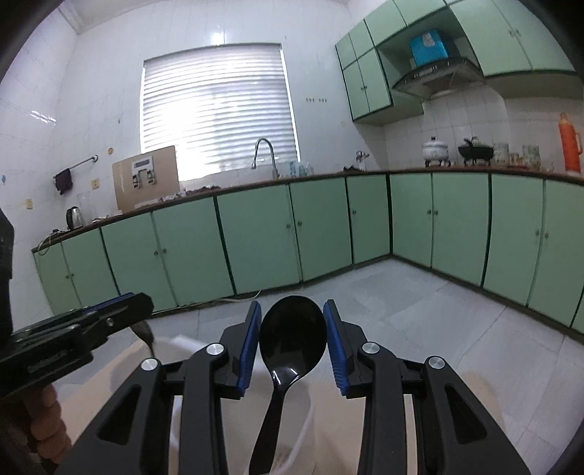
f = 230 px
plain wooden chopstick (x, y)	Not visible.
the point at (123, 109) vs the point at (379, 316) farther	point at (123, 109)
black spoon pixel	(292, 336)
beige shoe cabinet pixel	Beige shoe cabinet not found.
